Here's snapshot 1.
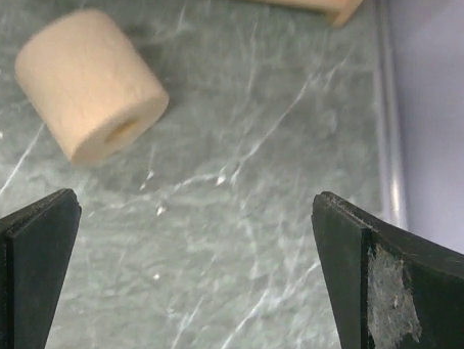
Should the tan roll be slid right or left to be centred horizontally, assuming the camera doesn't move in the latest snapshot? right
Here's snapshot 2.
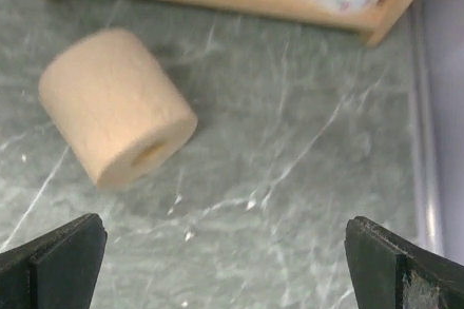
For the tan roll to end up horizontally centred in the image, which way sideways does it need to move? right
